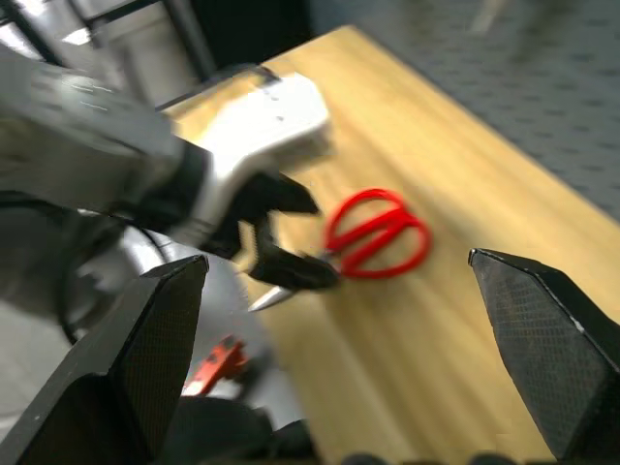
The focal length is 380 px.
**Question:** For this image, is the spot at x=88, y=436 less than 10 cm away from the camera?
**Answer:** yes

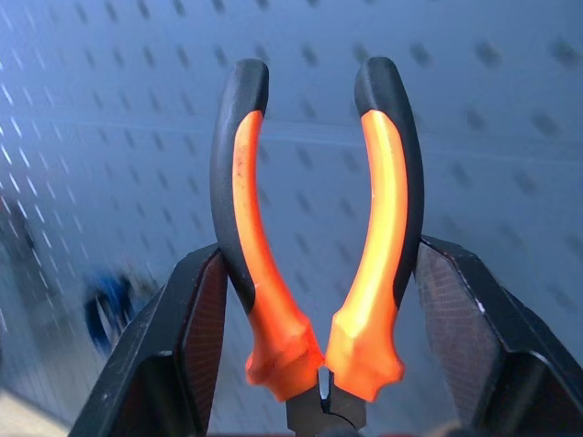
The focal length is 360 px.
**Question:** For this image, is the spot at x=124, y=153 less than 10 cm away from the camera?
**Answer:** no

